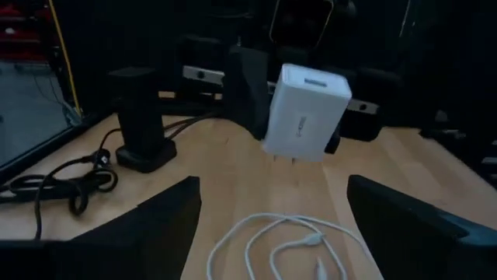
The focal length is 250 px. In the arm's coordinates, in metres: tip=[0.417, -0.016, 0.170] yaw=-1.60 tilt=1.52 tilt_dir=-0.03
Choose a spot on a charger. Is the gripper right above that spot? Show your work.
Charger: at (305, 114)
Going straight down, the gripper lands: below the image
Offset right in the image ≈ 0.019 m
Offset up in the image ≈ 0.038 m
Image right, in the arm's axes = (cos(yaw), sin(yaw)) = (cos(-1.60), sin(-1.60)) = (-0.029, -1.000)
Image up, in the arm's axes = (-sin(yaw), cos(yaw)) = (1.000, -0.029)
Move = offset right * image right + offset up * image up = 0.019 * (-0.029, -1.000) + 0.038 * (1.000, -0.029) = (0.037, -0.020) m
Goal = tip + move = (0.417, -0.016) + (0.037, -0.020) = (0.454, -0.036) m
Length of the move = sqrt(0.037^2 + (-0.020)^2) = 0.042 m
Lined up (within 0.02 m)? 0.042 >= 0.02, so no
